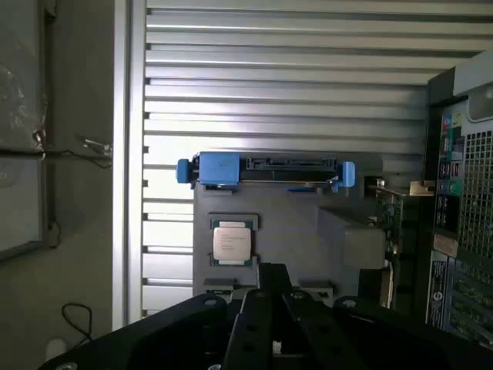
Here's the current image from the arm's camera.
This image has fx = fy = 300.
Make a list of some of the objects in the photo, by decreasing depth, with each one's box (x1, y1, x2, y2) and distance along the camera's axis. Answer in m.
- black cable: [61, 302, 93, 347], 1.250 m
- black cable: [49, 220, 62, 248], 1.211 m
- blue and black bracket: [176, 152, 356, 192], 0.197 m

